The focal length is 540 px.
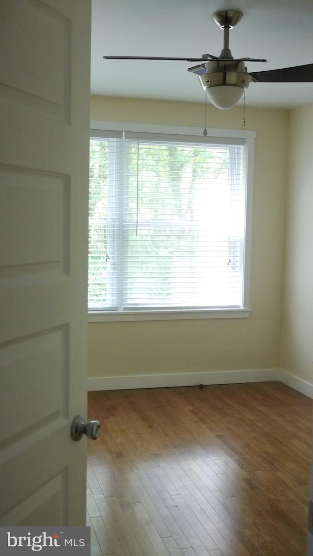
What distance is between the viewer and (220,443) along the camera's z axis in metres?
3.88

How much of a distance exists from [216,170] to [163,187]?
0.57m

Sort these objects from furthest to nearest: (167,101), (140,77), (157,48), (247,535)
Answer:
(167,101), (140,77), (157,48), (247,535)

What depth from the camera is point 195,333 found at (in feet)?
17.3

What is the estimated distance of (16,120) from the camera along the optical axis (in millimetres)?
1113

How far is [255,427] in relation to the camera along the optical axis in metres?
4.21

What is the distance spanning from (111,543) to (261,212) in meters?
3.63

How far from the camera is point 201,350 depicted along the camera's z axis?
5312 mm

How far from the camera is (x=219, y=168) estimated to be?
525 cm

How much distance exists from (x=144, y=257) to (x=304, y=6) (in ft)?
9.15

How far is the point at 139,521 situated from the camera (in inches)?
110

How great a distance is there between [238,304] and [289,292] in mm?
519

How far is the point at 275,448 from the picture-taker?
380 centimetres

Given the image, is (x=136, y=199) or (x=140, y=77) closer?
(x=140, y=77)

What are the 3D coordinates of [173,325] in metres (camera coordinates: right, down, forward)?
(0.17, 0.46, 5.22)

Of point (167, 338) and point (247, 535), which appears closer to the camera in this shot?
point (247, 535)

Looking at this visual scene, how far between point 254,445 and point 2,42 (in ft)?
11.1

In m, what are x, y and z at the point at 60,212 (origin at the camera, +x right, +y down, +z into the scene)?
(-0.23, -0.16, 1.32)

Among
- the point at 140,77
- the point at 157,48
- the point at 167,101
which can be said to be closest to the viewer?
the point at 157,48

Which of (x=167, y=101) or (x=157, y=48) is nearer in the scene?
(x=157, y=48)

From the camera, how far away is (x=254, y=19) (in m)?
2.96

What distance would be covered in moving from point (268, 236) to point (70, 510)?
4344 millimetres

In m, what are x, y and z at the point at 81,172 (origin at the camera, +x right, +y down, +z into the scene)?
(-0.19, -0.28, 1.41)
